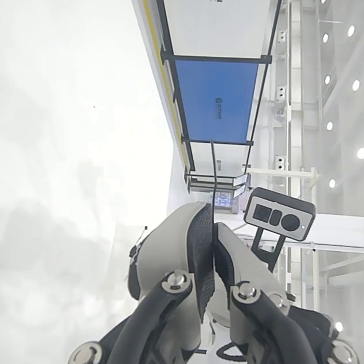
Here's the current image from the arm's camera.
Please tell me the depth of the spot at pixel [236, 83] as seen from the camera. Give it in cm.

268.1 centimetres

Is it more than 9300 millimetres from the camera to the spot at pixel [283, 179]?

no

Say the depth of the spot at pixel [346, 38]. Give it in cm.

428.9 centimetres

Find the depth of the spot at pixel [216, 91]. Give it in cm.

280.6 centimetres

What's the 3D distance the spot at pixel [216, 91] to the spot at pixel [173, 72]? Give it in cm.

45.7 centimetres

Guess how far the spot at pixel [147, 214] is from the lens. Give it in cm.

65.0 centimetres

